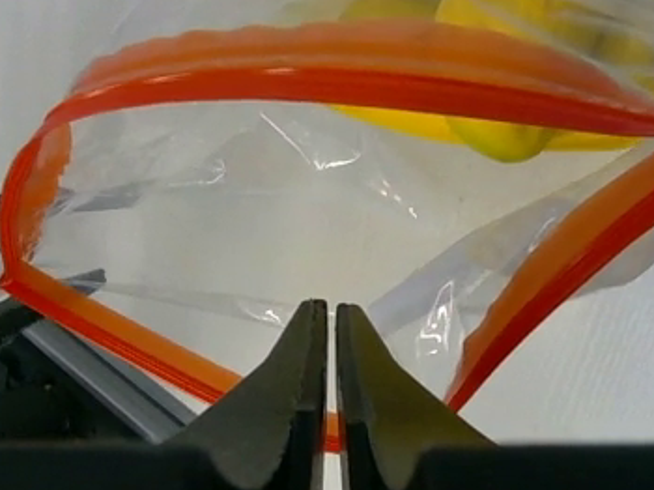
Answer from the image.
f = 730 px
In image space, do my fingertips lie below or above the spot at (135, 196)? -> below
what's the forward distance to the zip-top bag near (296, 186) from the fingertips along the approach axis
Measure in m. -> 0.187
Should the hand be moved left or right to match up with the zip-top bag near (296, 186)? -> left
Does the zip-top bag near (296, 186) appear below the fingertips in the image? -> no
